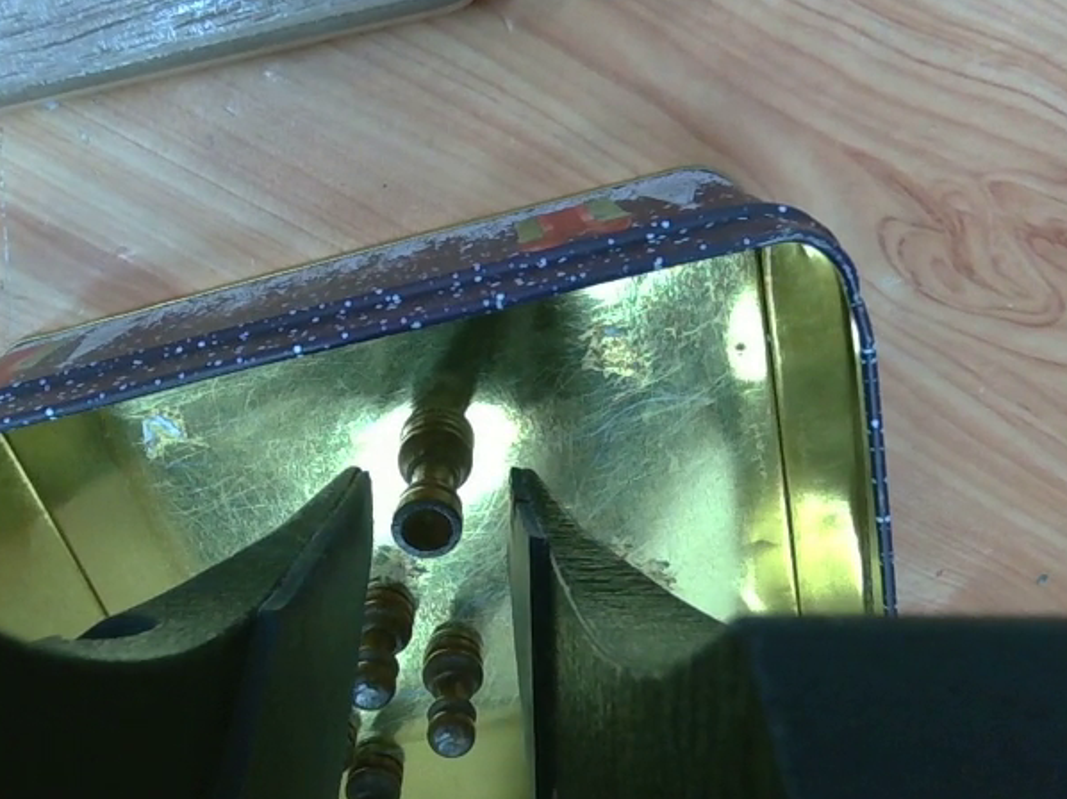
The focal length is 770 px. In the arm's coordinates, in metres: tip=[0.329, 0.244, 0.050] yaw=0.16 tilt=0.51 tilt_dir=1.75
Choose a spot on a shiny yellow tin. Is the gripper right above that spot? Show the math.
Shiny yellow tin: at (432, 284)
Going straight down, the gripper lands at: (438, 487)
Offset right in the image ≈ 0.000 m
Offset up in the image ≈ 0.043 m
Image right, in the arm's axes = (cos(yaw), sin(yaw)) = (cos(0.16), sin(0.16)) = (0.987, 0.159)
Image up, in the arm's axes = (-sin(yaw), cos(yaw)) = (-0.159, 0.987)
Move = offset right * image right + offset up * image up = 0.000 * (0.987, 0.159) + 0.043 * (-0.159, 0.987) = (-0.007, 0.042) m
Goal = tip + move = (0.329, 0.244) + (-0.007, 0.042) = (0.322, 0.286) m
Length of the move = sqrt((-0.007)^2 + 0.042^2) = 0.043 m
Lined up (within 0.02 m)? 0.043 >= 0.02, so no
